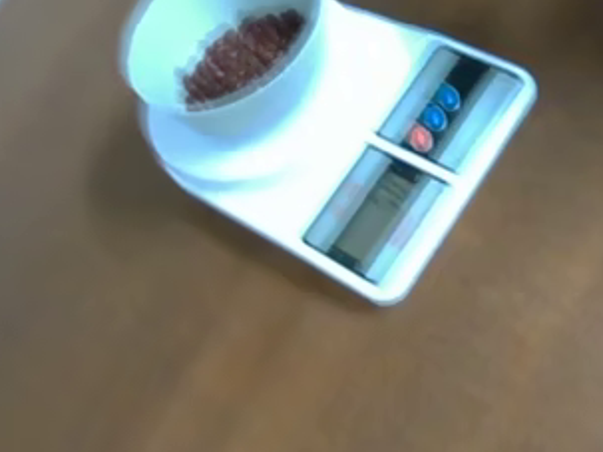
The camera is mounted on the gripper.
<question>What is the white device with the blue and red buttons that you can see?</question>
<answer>It is a digital kitchen scale.</answer>
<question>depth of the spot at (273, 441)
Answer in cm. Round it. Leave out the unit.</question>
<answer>33</answer>
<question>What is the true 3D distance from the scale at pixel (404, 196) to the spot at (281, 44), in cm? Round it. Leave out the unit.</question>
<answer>12</answer>
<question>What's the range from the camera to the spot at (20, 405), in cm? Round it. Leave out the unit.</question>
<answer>40</answer>
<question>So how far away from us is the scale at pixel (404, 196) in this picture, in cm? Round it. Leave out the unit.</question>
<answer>35</answer>
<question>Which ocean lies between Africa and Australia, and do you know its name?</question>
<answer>The Indian Ocean</answer>
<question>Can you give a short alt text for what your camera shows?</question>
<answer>Bowl of reddish-brown pieces on a kitchen scale</answer>
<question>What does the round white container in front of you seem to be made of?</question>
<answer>Plastic</answer>
